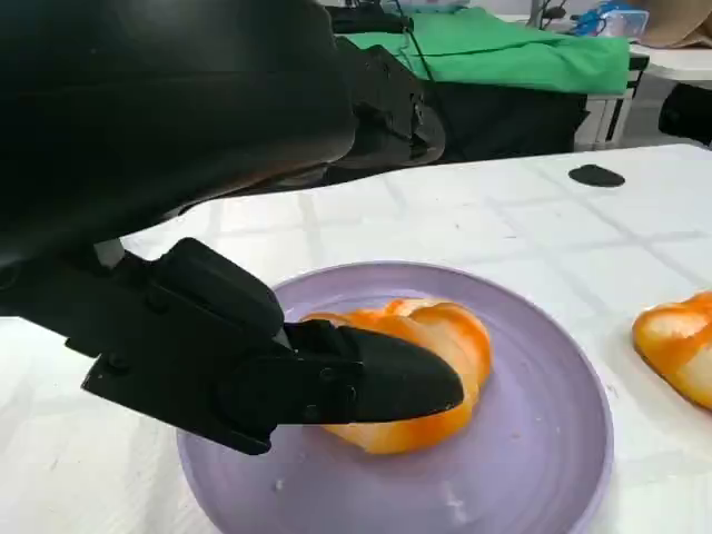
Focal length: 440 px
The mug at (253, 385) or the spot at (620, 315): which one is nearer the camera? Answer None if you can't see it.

None

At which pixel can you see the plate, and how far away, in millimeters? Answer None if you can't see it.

(556, 446), 201 millimeters

